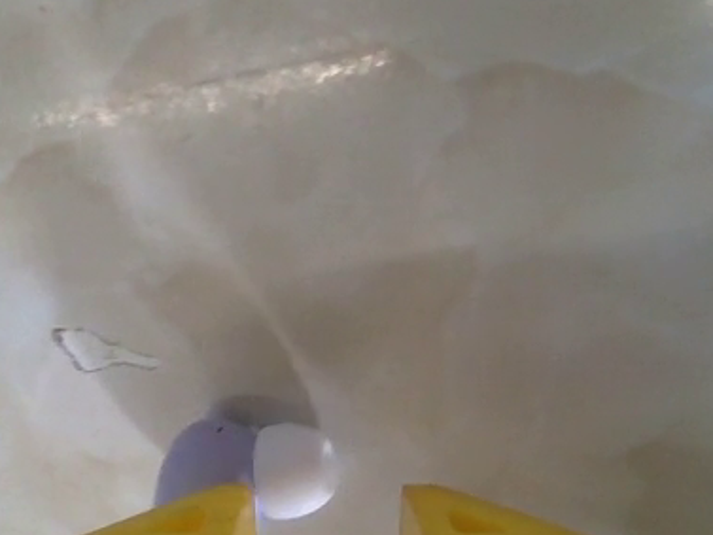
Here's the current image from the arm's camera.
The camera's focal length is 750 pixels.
**How far away does the worktop at pixel (475, 63) sit from the point where this was shot?
a: 158 mm
b: 81 mm**
b

**Need to know how much deeper the surface at (229, 409) is than the surface at (539, 135).
a: 33 mm
b: 22 mm**
b

**what is distance of the loose earbud at pixel (265, 465) to the camera
a: 61 mm
b: 99 mm
c: 160 mm
d: 38 mm**
b

**Quick one: depth of the surface at (439, 121)?
a: 18 mm
b: 39 mm
c: 185 mm
d: 85 mm**
d

**In this image, is the surface at (451, 129) over 200 mm away from the camera?
a: Yes
b: No**
b

**i need the depth for the surface at (594, 484)
a: 174 mm
b: 96 mm**
b

**Does the surface at (558, 74) fall at a range of less than 36 mm from the camera?
a: Yes
b: No**
b

**How far from the camera would you say the surface at (167, 534) is?
a: 77 mm
b: 166 mm**
a

